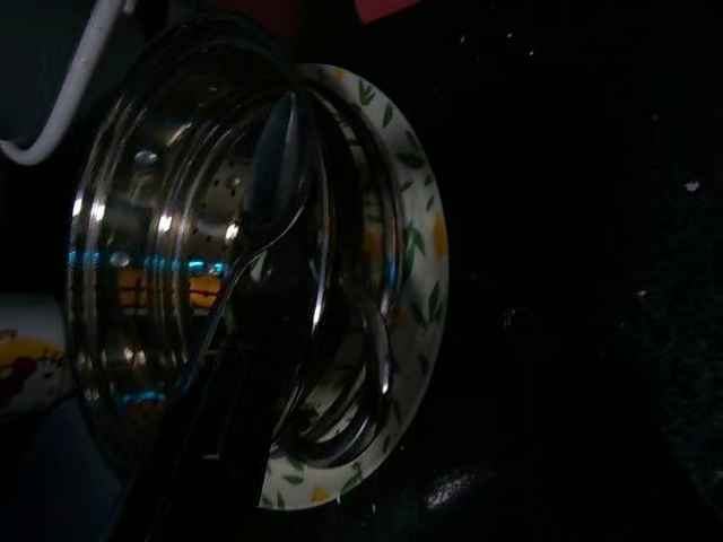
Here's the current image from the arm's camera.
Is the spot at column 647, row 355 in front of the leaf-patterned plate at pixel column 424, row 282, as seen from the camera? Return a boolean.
true
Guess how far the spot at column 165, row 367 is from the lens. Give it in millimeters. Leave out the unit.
188
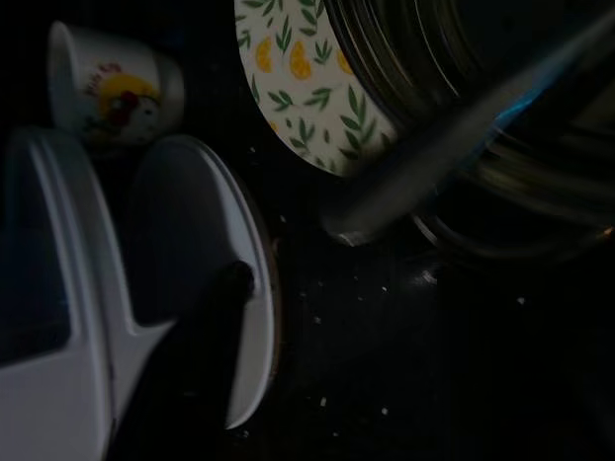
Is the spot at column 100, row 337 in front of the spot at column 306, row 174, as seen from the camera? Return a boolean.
true
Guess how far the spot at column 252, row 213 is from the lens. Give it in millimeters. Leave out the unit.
250
